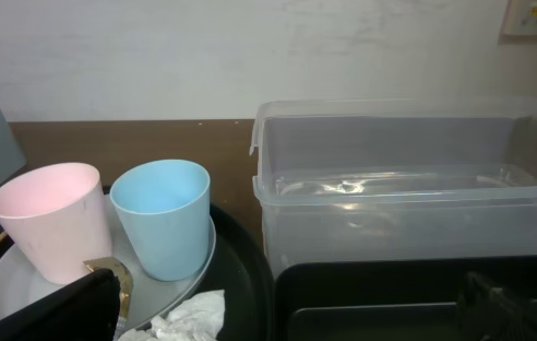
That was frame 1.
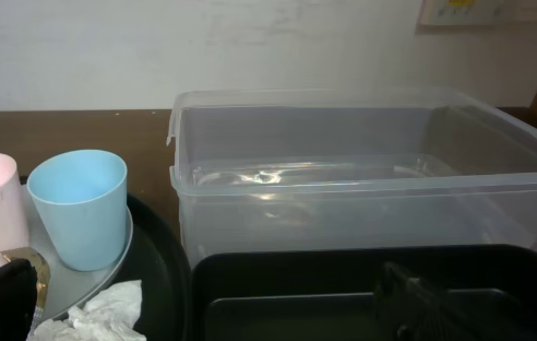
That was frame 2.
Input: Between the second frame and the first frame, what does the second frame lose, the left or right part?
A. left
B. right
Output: A.
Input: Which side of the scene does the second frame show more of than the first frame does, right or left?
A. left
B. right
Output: B.
